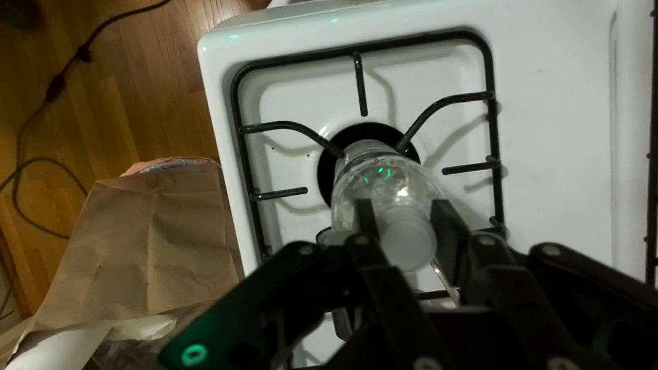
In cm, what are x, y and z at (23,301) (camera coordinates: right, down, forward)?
(-121.0, 45.4, 148.5)

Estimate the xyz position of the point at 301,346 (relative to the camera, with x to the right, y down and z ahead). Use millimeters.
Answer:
(-31, 168, 396)

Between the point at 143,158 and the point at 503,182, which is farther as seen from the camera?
the point at 143,158

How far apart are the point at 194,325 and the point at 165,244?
486 millimetres

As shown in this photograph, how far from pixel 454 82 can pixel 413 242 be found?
0.231m

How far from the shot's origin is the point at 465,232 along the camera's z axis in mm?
135

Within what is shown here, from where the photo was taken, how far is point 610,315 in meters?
0.100

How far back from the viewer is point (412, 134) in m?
0.310

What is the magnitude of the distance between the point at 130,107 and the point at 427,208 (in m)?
1.366

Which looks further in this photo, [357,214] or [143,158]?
[143,158]

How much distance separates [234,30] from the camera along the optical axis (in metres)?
0.333

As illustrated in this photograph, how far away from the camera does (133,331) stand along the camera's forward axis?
1.661ft

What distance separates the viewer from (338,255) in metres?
0.127

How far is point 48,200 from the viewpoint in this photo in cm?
138.6

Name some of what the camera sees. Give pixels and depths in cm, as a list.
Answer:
- white cap [407, 240]: 16.2 cm
- grating [493, 129]: 33.9 cm

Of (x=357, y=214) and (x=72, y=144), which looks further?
(x=72, y=144)

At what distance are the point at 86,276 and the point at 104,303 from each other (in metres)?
0.052

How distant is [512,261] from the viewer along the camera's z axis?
116mm
